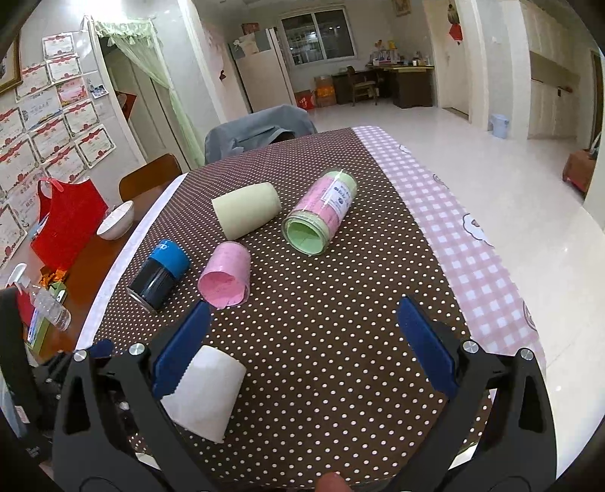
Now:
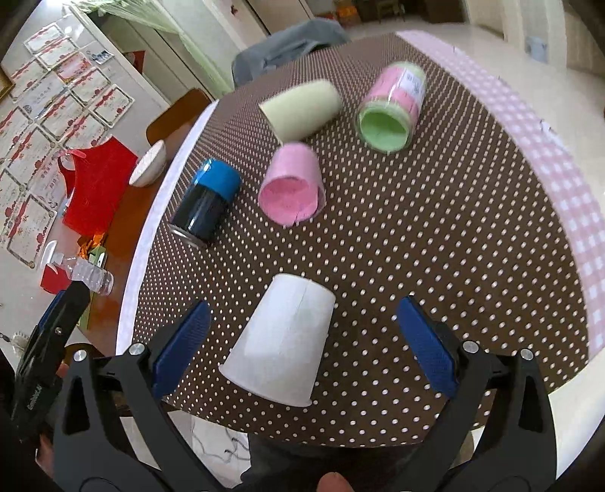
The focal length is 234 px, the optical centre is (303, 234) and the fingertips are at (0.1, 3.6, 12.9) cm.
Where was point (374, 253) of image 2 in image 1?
[282, 338]
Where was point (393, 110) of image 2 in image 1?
[313, 222]
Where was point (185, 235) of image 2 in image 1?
[139, 300]
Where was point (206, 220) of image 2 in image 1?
[158, 291]
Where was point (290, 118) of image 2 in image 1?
[233, 217]
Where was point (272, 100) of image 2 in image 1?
[222, 197]
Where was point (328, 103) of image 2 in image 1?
[268, 206]
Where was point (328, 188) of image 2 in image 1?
[255, 282]
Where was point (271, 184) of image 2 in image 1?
[210, 274]
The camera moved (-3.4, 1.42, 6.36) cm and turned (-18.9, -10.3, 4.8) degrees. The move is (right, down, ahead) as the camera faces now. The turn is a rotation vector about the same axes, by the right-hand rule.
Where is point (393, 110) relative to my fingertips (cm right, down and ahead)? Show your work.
Same point in image 1: (313, 222)
Lens distortion: too large to triangulate
Estimated depth ≈ 19.7 cm
Right of the camera ≈ 8.9 cm
Down from the camera ≈ -12.3 cm
From the fingertips = (right, down, depth) - fingertips = (8.9, -12.3, 19.7) - (0.1, 3.6, 12.9) = (8.8, -15.9, 6.8) cm
Would closing now pinch that exact spot? no
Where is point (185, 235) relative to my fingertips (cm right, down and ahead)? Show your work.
Same point in image 1: (139, 300)
Lens distortion: too large to triangulate
Estimated depth ≈ 26.4 cm
Right of the camera ≈ -14.8 cm
Down from the camera ≈ 0.2 cm
From the fingertips = (right, down, depth) - fingertips = (-14.8, 0.2, 26.4) - (0.1, 3.6, 12.9) = (-14.9, -3.4, 13.5) cm
Would closing now pinch that exact spot? no
